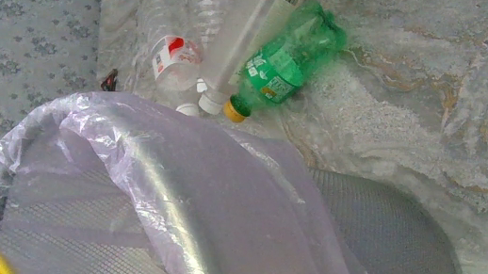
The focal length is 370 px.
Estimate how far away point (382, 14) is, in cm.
36.2
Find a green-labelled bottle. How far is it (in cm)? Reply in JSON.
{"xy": [311, 40], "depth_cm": 36.2}
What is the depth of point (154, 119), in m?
0.12
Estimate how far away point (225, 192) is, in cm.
10.9
